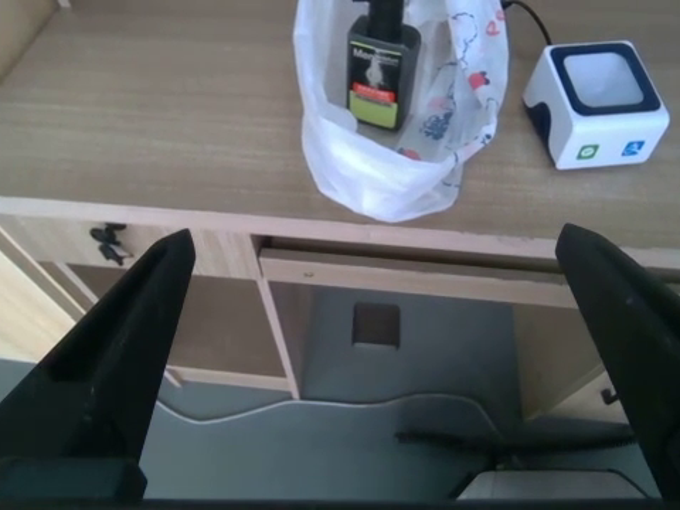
Query: Which is the more faraway one, the point at (241, 463) or the point at (571, 132)?
A) the point at (241, 463)
B) the point at (571, 132)
Result: A
Query: From the point at (462, 295), how far is the point at (571, 132)?
A) 60 centimeters
B) 22 centimeters
C) 36 centimeters
D) 99 centimeters
Result: B
Query: How far is the point at (514, 233) from where the picture was taken?
A) 83 centimeters
B) 23 centimeters
C) 44 centimeters
Result: C
Query: What's the camera depth reading for the point at (167, 71)?
A) 39 centimeters
B) 56 centimeters
Result: B
Query: From where this photo was taken, how far away is the point at (258, 305)?
A) 103 centimeters
B) 714 centimeters
C) 197 centimeters
D) 375 centimeters
Result: A
